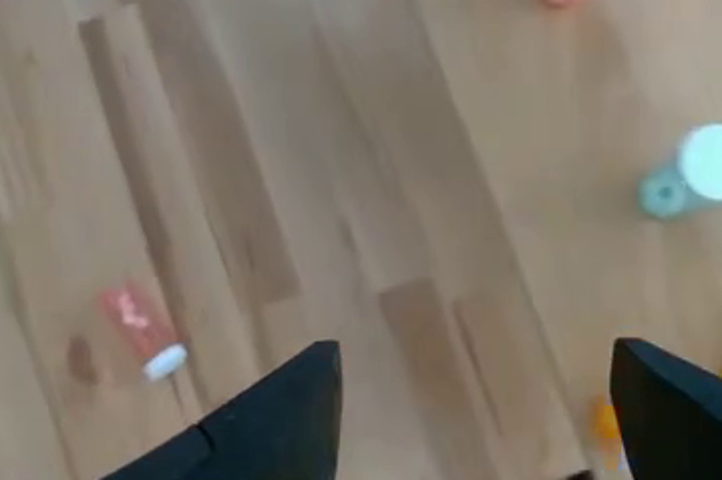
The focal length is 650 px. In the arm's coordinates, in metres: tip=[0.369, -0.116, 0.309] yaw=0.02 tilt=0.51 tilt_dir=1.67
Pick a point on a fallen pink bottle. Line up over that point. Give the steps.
Fallen pink bottle: at (141, 332)
Spot straight below the gripper: (465, 352)
Error right in the picture ≈ -0.213 m
Error up in the picture ≈ 0.012 m
Picture right, in the arm's axes = (cos(yaw), sin(yaw)) = (cos(0.02), sin(0.02)) = (1.000, 0.020)
Picture up, in the arm's axes = (-sin(yaw), cos(yaw)) = (-0.020, 1.000)
Move = error right * picture right + error up * picture up = -0.213 * (1.000, 0.020) + 0.012 * (-0.020, 1.000) = (-0.213, 0.008) m
Target = tip + move = (0.369, -0.116) + (-0.213, 0.008) = (0.156, -0.108) m
Distance to move = sqrt((-0.213)^2 + 0.008^2) = 0.213 m
Lined up to begin with (within 0.02 m)? 0.213 >= 0.02, so no
